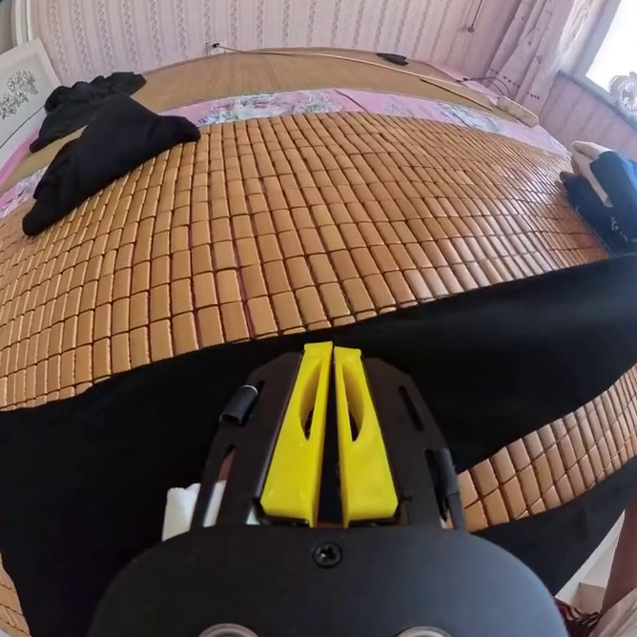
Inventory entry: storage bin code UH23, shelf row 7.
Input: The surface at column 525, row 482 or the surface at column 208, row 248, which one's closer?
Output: The surface at column 525, row 482, it seems.
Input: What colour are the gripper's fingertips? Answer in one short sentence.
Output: The gripper's fingertips are yellow.
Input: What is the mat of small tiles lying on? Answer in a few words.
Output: On the bed
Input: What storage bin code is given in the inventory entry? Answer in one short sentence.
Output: The storage bin code is UH23.
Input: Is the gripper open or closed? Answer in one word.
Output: Closed
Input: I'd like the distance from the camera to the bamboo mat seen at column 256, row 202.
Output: 39.0 cm or so.
